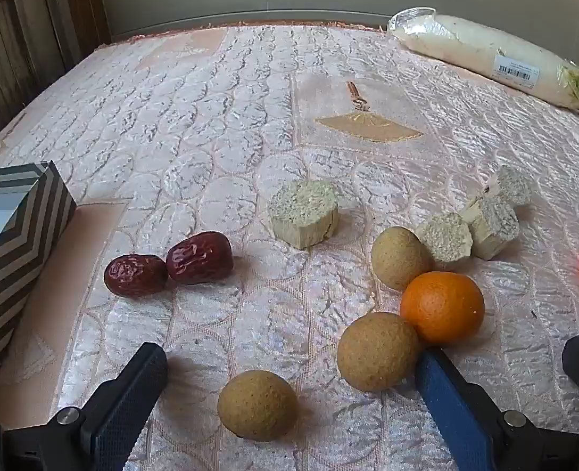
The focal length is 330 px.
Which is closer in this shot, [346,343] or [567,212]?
[346,343]

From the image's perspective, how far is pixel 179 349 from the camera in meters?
0.114

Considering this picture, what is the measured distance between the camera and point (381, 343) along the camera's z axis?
9.3cm

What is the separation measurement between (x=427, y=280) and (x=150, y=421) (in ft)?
0.361

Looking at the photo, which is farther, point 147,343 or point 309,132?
point 309,132

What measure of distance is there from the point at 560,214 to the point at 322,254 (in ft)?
0.569

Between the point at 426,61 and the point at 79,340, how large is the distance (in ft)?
1.401

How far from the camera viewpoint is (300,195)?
0.147 meters

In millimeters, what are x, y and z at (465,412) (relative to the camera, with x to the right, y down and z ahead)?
(47, 46, 69)

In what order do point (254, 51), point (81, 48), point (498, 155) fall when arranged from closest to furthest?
point (498, 155) < point (254, 51) < point (81, 48)

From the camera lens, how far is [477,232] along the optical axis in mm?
138

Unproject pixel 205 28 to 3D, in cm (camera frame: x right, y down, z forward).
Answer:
(-13.6, -34.1, 44.6)

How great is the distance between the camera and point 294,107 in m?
0.237

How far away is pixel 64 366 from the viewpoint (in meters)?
0.106

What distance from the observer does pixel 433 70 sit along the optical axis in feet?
1.028

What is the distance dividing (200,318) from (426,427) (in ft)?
0.313

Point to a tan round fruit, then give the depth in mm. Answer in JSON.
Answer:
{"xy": [257, 403], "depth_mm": 85}

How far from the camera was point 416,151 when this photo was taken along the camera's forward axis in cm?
20.2

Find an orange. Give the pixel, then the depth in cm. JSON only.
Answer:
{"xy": [442, 307], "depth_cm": 9.8}
